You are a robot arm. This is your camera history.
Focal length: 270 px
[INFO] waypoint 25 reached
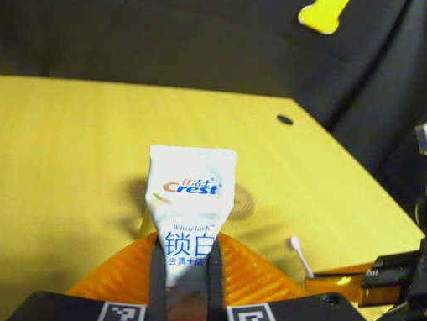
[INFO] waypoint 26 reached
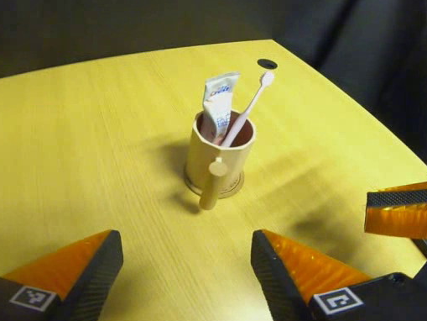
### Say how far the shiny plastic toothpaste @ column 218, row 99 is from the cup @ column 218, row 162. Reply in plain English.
Estimated: 8.4 centimeters.

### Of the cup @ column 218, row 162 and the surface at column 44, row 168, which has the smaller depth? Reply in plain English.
The cup @ column 218, row 162 sits closer.

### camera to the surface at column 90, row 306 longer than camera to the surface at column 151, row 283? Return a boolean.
False

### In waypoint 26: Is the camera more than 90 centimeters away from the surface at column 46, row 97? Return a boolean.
False

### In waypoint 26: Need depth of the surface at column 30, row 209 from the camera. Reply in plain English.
I'd estimate 29.8 centimeters.

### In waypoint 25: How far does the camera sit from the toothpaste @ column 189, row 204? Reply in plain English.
13.7 centimeters or so.

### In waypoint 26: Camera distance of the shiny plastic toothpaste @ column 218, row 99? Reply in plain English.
The depth is 30.1 centimeters.

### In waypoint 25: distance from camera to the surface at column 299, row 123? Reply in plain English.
74.8 centimeters.

